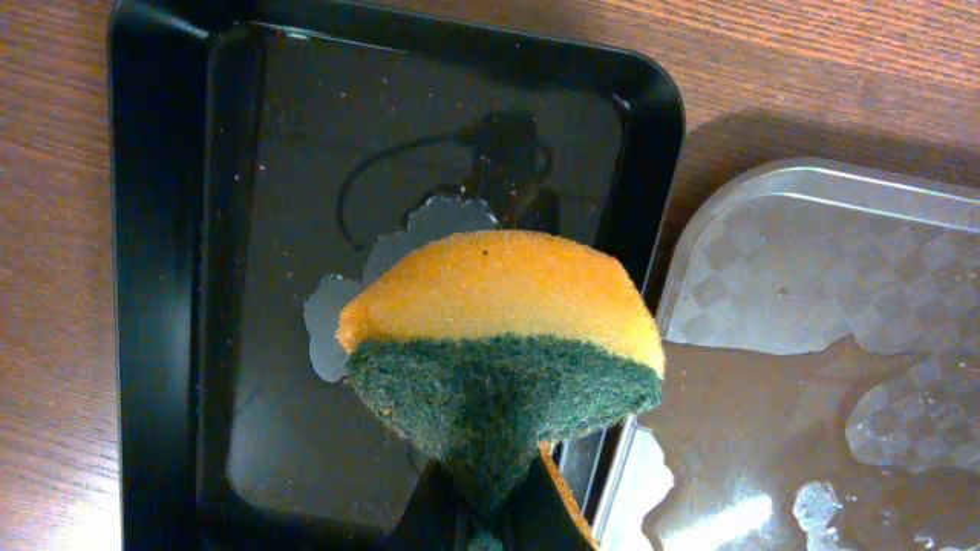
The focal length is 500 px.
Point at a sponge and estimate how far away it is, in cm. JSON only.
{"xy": [498, 337], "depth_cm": 6.8}
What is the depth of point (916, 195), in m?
0.20
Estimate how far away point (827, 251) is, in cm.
21.2
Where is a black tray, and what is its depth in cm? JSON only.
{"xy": [261, 101], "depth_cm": 20.0}
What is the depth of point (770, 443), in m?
0.24
